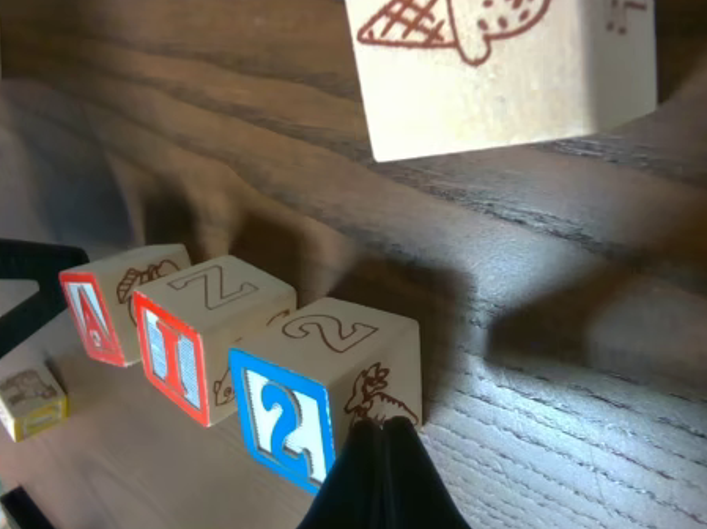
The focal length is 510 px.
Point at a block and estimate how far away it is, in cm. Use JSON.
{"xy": [328, 367], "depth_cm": 9.6}
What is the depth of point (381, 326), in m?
0.110
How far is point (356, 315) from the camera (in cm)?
11.6
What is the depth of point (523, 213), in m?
0.088
